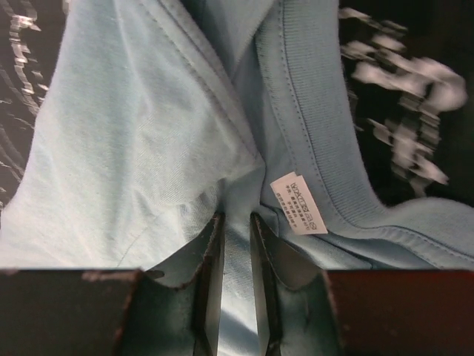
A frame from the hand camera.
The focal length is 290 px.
- est. length of the label: 1.2 inches
